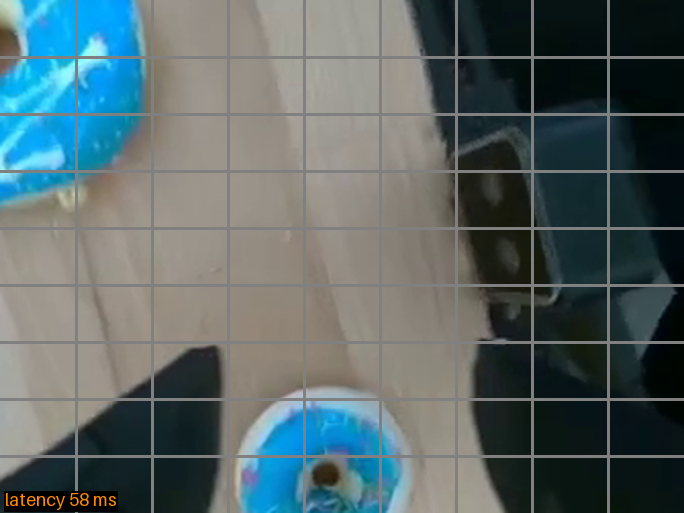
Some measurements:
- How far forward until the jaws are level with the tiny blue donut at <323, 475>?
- 46 mm
